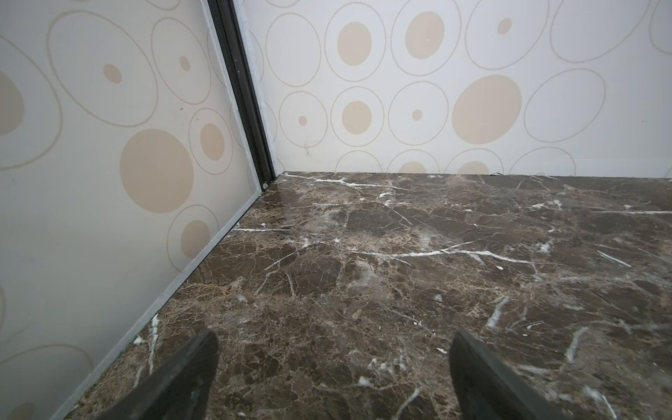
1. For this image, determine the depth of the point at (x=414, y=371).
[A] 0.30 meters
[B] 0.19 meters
B
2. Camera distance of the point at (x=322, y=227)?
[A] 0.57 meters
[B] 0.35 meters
B
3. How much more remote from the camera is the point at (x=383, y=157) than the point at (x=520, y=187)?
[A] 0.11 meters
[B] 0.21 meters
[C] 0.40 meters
A
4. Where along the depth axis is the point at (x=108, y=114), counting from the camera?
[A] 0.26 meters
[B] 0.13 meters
A
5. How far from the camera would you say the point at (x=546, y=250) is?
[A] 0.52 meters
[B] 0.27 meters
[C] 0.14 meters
B
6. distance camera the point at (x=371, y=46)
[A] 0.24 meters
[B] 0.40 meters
B
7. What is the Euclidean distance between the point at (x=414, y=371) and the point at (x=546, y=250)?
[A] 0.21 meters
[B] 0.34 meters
A
